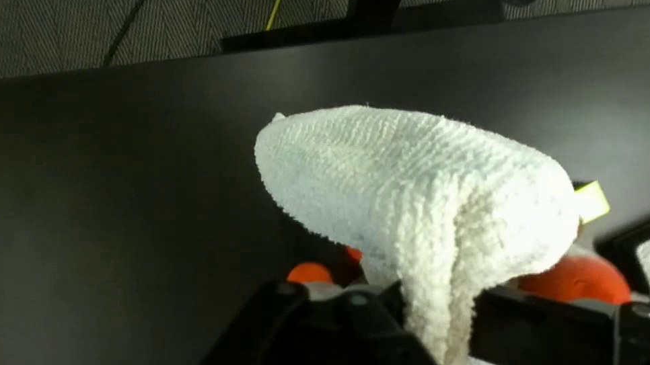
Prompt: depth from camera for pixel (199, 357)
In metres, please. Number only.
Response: 0.401

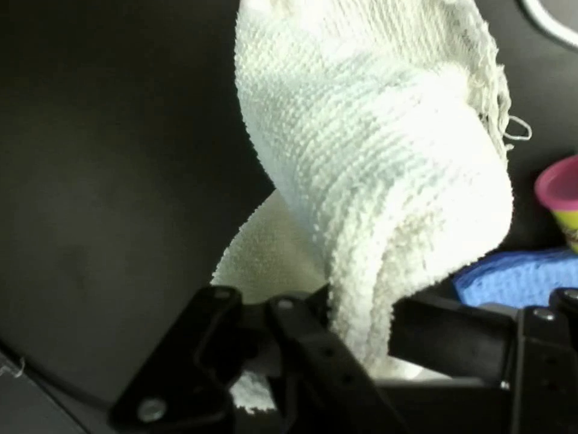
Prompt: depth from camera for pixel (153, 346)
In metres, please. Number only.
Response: 0.383

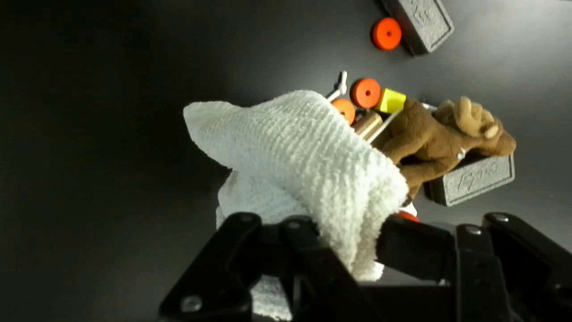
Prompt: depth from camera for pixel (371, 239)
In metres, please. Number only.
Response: 0.136

